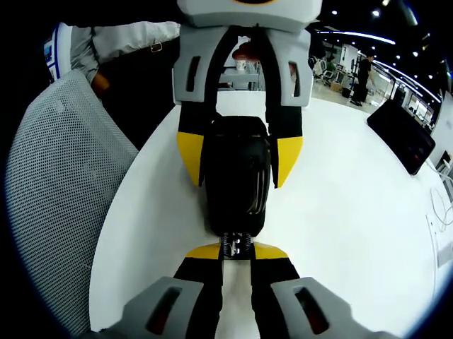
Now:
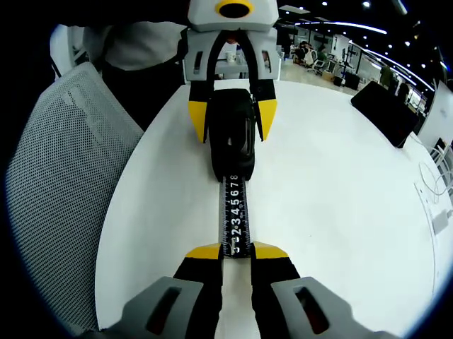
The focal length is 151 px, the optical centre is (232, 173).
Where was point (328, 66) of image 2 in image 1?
[337, 76]
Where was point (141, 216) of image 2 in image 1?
[130, 260]
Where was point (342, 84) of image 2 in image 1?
[351, 96]
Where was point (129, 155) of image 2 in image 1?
[123, 175]
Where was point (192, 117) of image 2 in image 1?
[182, 156]
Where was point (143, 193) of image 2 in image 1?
[132, 233]
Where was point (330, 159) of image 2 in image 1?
[348, 201]
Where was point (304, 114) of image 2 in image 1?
[320, 138]
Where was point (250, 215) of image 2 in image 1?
hidden
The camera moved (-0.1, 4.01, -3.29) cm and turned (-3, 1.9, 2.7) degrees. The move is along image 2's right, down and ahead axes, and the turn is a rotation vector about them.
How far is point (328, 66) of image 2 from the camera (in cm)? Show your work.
In image 1: (337, 76)
Lens distortion: too large to triangulate
Depth by eye ≈ 289.0 cm
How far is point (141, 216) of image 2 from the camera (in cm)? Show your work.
In image 1: (130, 260)
Lens distortion: too large to triangulate
Depth by eye ≈ 14.2 cm
